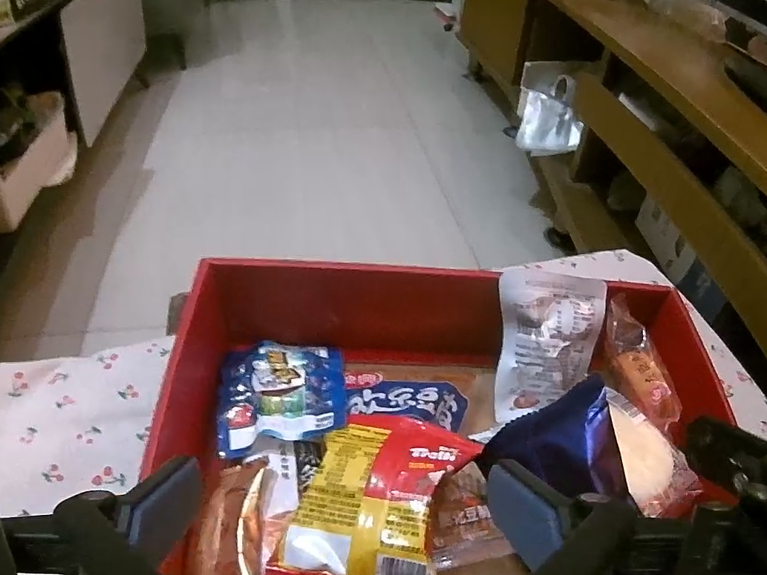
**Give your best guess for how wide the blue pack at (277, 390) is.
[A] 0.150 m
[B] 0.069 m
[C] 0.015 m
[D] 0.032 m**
[B]

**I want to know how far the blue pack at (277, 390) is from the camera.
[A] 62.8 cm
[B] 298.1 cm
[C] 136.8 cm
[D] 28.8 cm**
[D]

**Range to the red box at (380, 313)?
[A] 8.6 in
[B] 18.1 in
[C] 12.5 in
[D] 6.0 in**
[C]

